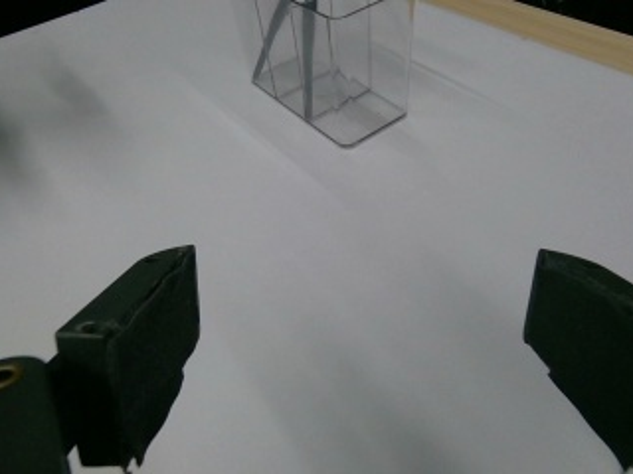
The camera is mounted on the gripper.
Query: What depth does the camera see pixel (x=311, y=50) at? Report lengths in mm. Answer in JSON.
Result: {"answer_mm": 249}
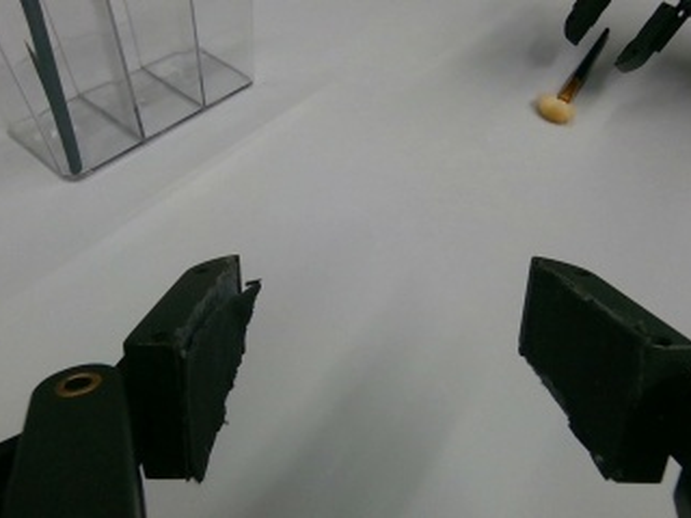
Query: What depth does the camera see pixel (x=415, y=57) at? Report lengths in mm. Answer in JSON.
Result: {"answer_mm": 335}
